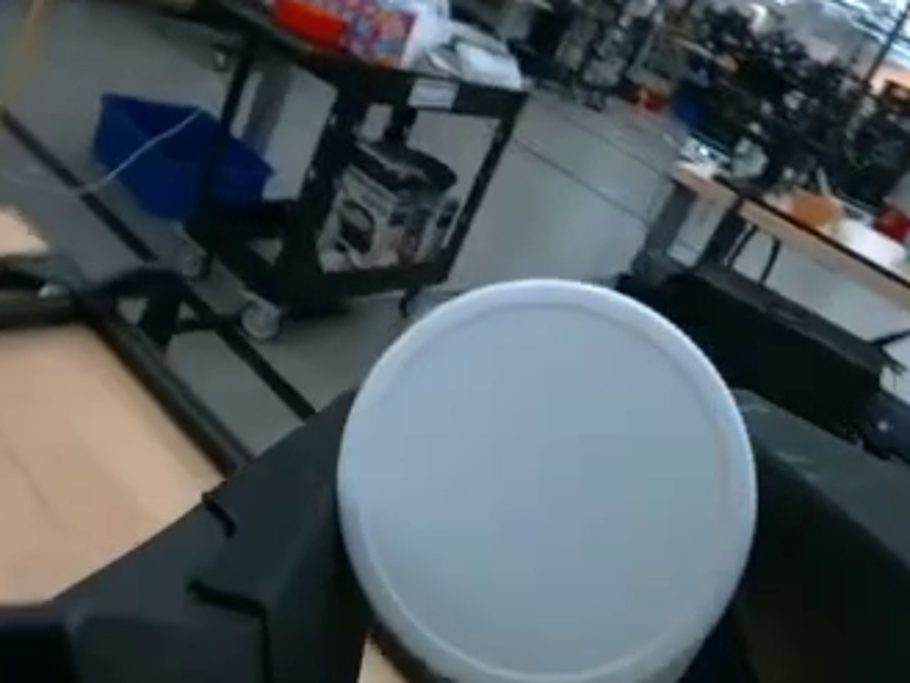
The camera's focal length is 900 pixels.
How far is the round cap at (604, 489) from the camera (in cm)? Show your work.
Actual size ≈ 3.7 cm
Opposite edges: (338, 489), (753, 489)
Size in the image = 753 − 338 = 415 px
Distance = focal length × actual size ÷ size in the image = 900 × 3.7 ÷ 415 = 8.0 cm
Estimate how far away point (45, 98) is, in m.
3.20
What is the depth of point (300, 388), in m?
2.31
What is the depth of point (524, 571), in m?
0.08
